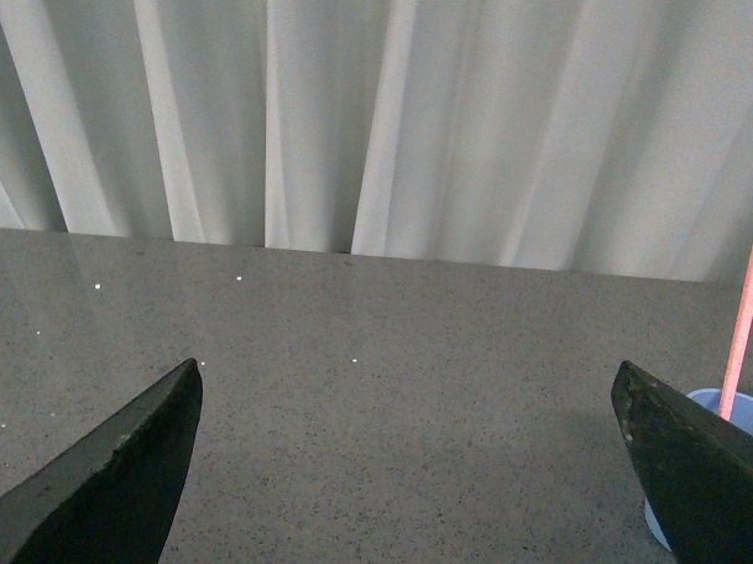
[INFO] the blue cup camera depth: 32.6 cm.
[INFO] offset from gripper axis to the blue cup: Right 24.9 cm and down 17.3 cm.
